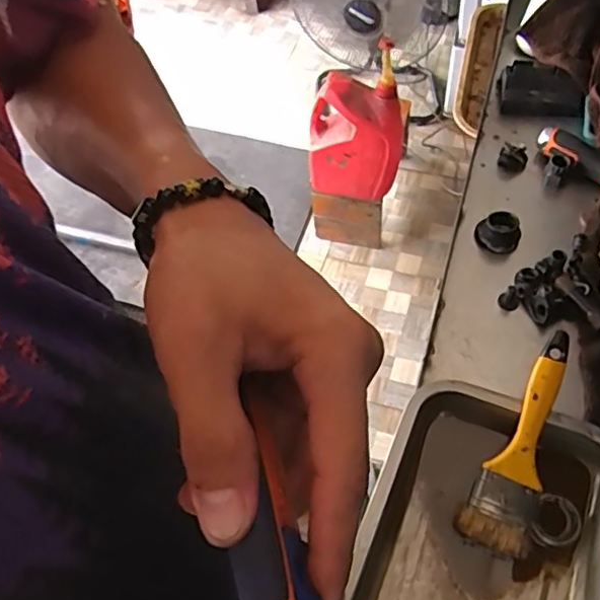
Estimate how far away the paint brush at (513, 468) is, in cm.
51.3
